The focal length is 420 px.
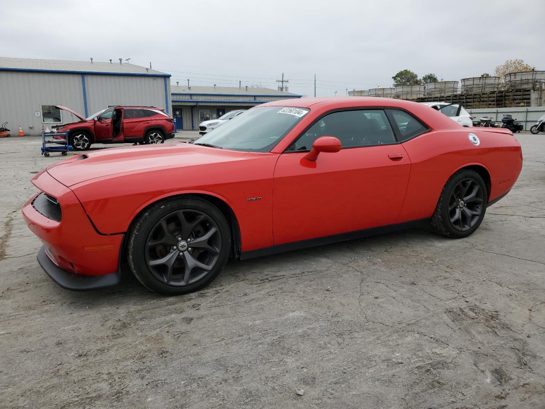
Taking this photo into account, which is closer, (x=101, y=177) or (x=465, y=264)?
(x=101, y=177)

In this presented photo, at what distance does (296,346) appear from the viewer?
2.37 m

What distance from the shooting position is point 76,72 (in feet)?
86.9

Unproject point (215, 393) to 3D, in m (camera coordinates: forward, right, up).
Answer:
(1.98, -0.27, -0.90)

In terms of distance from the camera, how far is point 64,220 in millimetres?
2594

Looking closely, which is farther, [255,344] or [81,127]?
[81,127]

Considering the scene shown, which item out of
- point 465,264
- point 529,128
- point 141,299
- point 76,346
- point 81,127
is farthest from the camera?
point 529,128

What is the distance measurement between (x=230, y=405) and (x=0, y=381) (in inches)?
46.0

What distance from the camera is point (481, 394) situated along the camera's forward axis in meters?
1.98

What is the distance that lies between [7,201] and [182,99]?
37.7 meters

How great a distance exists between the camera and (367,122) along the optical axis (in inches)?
150

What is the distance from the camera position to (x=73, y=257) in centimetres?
266

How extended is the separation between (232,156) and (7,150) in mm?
15255

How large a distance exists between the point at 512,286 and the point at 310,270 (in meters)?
1.55

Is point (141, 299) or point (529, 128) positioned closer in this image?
point (141, 299)

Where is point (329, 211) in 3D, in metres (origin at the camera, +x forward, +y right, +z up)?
(3.46, 0.48, -0.06)

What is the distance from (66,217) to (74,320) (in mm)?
657

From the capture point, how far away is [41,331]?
8.27ft

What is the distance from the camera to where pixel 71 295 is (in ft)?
9.86

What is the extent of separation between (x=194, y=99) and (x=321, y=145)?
42813 mm

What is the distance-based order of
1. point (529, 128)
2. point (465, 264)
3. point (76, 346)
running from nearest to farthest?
point (76, 346), point (465, 264), point (529, 128)

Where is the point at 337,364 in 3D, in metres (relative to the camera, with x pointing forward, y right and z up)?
(2.19, 0.34, -0.85)

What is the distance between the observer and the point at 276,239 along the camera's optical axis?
130 inches
